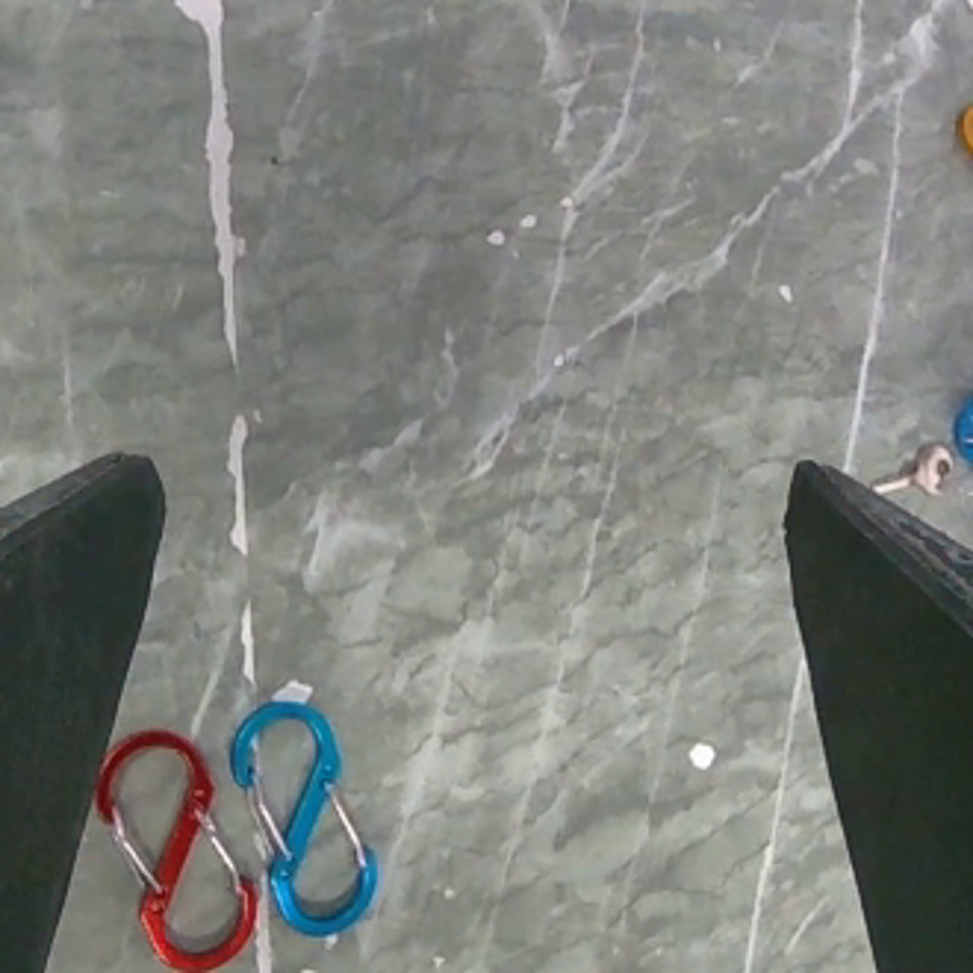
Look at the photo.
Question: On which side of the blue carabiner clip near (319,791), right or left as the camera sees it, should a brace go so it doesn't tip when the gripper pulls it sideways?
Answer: right

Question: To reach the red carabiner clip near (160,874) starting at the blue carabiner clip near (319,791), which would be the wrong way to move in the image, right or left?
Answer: right

